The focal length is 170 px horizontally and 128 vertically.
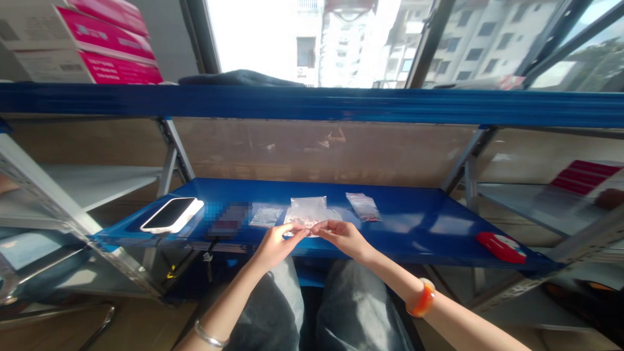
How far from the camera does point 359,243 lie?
0.28 metres

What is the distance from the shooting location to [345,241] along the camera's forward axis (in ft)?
0.94

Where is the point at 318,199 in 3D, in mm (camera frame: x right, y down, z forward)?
(12, 62, 327)

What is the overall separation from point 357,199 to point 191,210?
0.53 m

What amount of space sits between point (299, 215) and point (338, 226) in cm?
21.9

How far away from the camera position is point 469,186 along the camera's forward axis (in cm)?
63.4

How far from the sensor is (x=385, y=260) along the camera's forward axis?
10.55 inches

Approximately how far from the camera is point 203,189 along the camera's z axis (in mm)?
808

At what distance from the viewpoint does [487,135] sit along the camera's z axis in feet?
2.00

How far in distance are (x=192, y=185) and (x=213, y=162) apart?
613mm

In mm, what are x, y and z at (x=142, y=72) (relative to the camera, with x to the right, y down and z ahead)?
(-284, -231, 264)

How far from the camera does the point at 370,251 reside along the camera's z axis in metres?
0.27

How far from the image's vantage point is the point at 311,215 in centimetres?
51.4

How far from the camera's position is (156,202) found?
0.57 meters

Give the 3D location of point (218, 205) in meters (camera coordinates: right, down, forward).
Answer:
(-0.306, 0.130, 0.538)

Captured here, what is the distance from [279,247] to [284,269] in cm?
20.9

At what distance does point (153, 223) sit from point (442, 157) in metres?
1.49

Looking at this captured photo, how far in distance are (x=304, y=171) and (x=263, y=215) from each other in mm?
905
